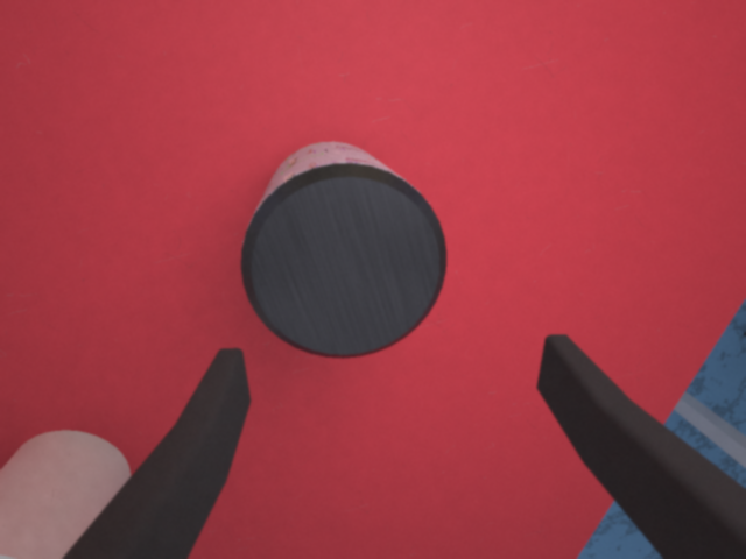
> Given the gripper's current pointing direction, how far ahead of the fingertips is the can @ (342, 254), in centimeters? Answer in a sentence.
The fingertips would come level with the can @ (342, 254) after a forward move of 4.8 cm.
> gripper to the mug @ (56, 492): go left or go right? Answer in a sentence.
Horizontally, the mug @ (56, 492) is offset from the gripper to the left.
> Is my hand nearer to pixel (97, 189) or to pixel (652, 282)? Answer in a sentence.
From the fingertips, the nearer of pixel (97, 189) and pixel (652, 282) is pixel (97, 189).
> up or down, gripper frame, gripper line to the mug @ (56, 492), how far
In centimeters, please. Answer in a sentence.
In the wrist camera image, the vertical offset of the mug @ (56, 492) from the gripper's pointing line is 14.0 cm down.
